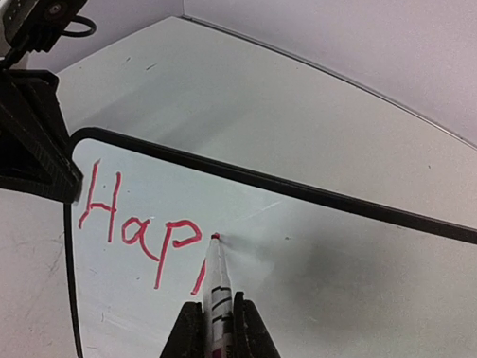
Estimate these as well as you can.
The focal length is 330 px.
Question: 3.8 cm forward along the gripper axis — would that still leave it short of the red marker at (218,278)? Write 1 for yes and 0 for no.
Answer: 0

